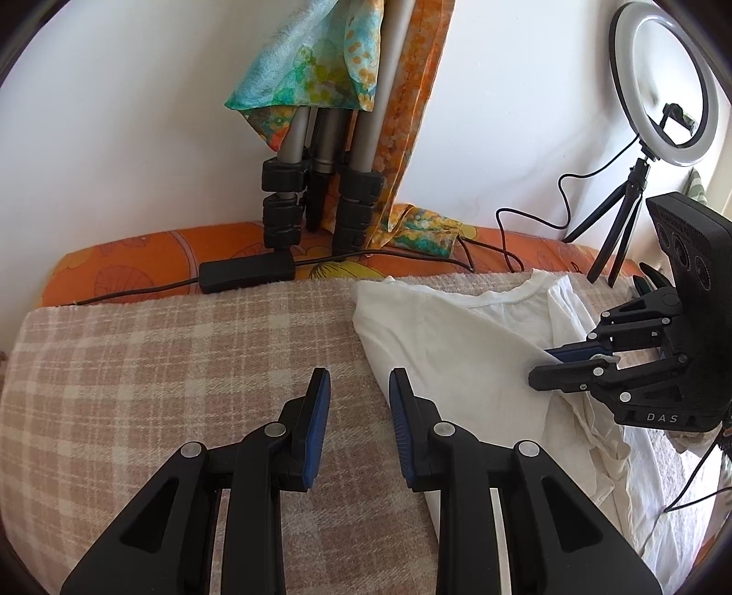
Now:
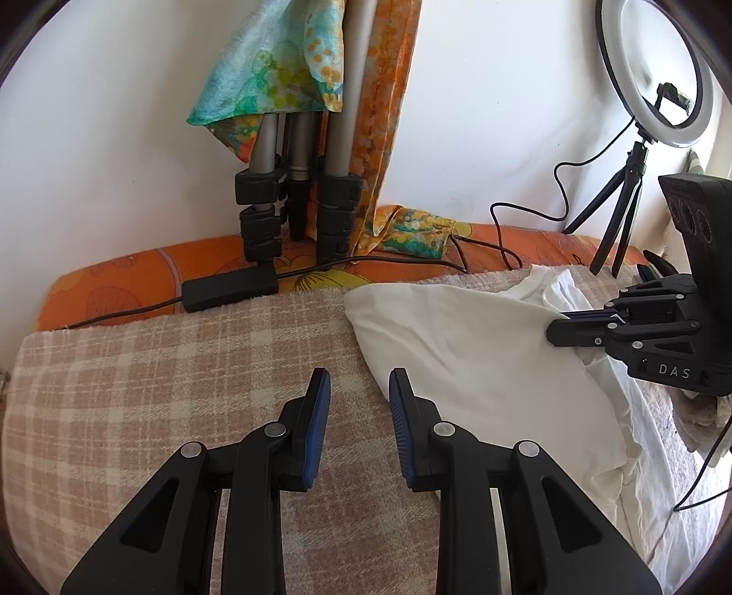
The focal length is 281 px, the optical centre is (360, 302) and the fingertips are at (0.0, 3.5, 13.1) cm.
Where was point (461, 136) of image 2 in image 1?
[474, 142]
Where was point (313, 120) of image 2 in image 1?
[342, 117]
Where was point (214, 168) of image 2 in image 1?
[238, 155]
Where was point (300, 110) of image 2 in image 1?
[332, 107]
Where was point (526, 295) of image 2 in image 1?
[527, 297]
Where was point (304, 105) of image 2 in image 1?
[337, 102]
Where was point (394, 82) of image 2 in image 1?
[420, 88]
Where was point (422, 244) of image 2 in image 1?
[431, 242]
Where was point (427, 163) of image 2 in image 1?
[440, 166]
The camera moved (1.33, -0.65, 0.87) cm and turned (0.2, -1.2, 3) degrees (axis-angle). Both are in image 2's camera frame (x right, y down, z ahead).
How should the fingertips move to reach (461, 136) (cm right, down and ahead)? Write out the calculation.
Same point in image 1: (474, 142)
Lens distortion: too large to triangulate
Depth ≈ 21.2 cm
Right of the camera ≈ 9.2 cm
Down from the camera ≈ -15.2 cm
Offset = (right, down, depth) - fingertips = (9.2, -15.2, 21.2) - (0.0, 3.5, 13.1) = (9.2, -18.7, 8.1) cm
Between the fingers? no
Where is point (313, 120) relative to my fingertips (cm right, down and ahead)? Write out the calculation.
Same point in image 1: (342, 117)
Lens distortion: too large to triangulate
Depth ≈ 13.2 cm
Right of the camera ≈ -2.7 cm
Down from the camera ≈ -10.2 cm
Offset = (right, down, depth) - fingertips = (-2.7, -10.2, 13.2) - (0.0, 3.5, 13.1) = (-2.7, -13.7, 0.1) cm
Between the fingers? no
